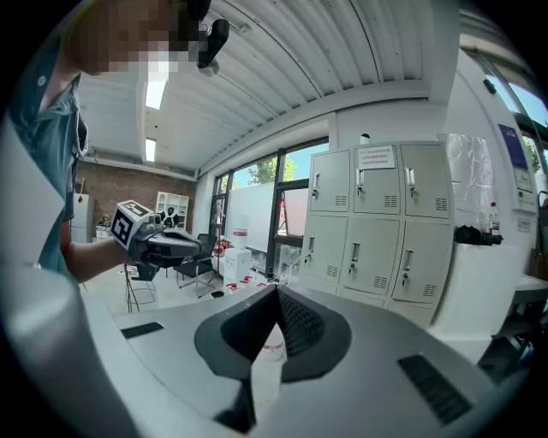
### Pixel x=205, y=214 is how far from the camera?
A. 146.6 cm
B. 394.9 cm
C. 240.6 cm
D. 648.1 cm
B.

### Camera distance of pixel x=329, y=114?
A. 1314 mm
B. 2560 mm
A.

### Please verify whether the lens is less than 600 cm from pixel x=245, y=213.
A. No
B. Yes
B.

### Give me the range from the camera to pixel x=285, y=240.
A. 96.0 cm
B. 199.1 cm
B.

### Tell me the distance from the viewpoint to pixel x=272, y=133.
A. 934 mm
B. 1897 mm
B.

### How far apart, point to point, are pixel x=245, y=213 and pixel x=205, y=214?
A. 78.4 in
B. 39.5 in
A.

